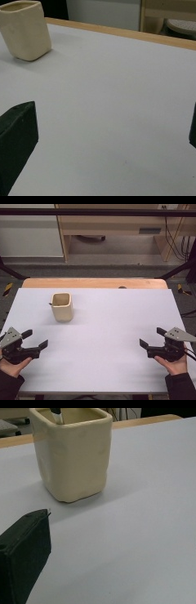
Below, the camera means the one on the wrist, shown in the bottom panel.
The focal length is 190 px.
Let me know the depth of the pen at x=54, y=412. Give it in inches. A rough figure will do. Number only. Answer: 7
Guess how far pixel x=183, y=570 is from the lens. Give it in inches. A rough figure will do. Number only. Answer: 8
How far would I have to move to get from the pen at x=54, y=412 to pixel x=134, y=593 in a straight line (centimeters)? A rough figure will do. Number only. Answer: 19
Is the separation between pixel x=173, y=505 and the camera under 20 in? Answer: Yep.
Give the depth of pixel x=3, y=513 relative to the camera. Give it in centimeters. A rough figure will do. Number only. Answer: 25
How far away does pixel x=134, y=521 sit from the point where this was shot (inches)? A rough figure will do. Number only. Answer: 10
